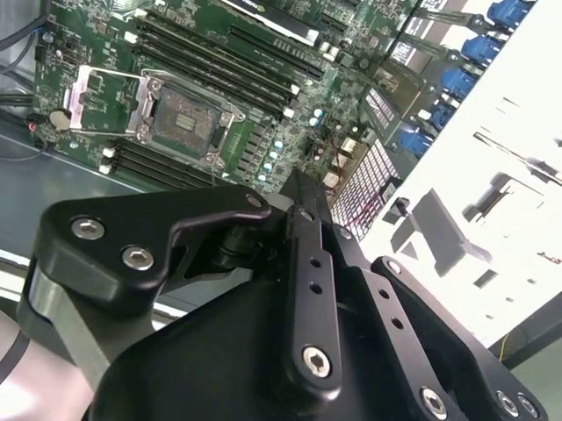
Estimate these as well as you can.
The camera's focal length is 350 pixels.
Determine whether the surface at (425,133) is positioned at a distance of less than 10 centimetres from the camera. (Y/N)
N
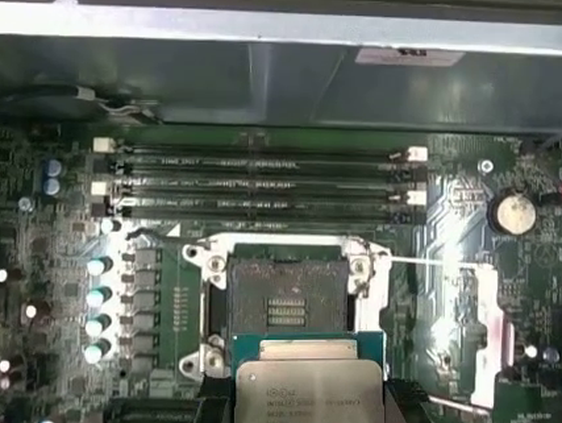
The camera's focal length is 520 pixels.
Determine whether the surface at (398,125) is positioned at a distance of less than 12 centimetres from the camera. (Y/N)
N
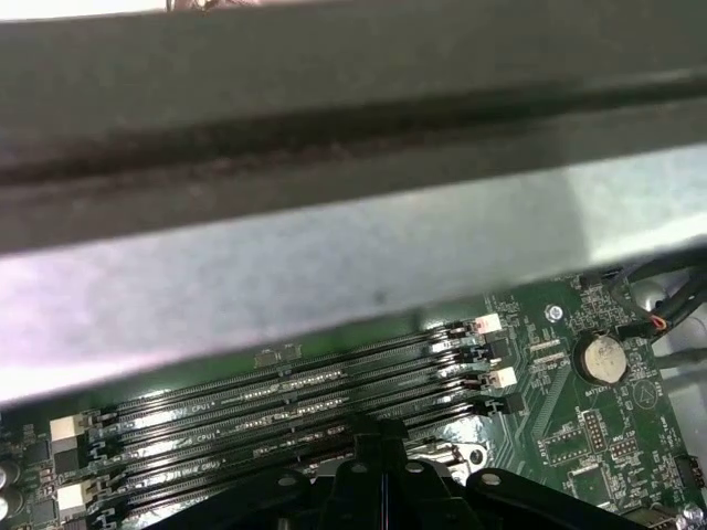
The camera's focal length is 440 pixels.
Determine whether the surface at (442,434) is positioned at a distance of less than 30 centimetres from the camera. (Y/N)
Y
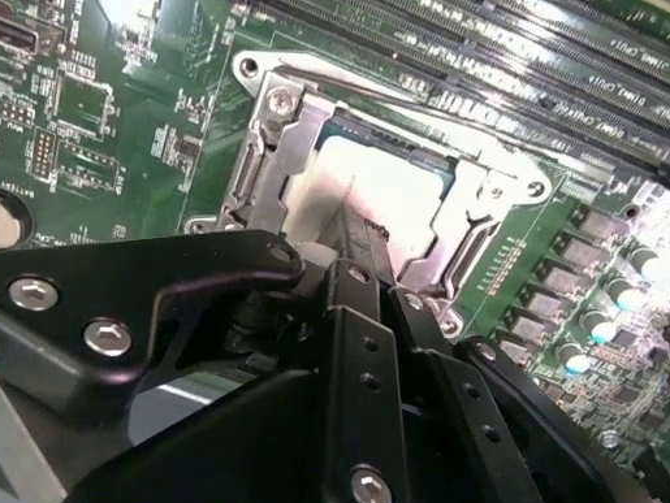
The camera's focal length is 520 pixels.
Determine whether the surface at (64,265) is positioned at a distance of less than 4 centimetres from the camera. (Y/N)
N
